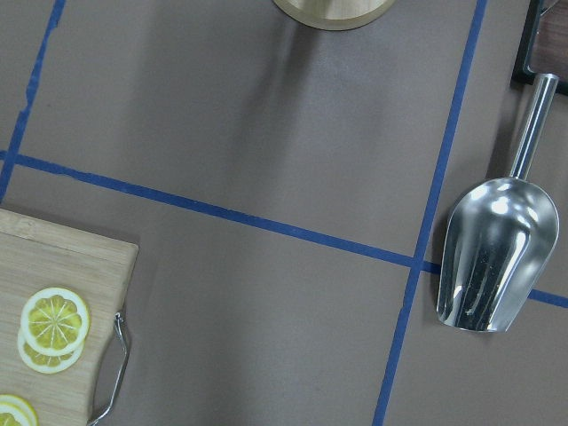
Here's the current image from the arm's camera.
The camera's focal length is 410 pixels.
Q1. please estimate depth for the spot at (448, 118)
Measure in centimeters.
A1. Roughly 40.5 centimeters from the viewpoint.

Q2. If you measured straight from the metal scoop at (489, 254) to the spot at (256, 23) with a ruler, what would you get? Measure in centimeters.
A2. Somewhere around 30.8 centimeters.

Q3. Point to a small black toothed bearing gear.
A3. I can't find the small black toothed bearing gear in this picture.

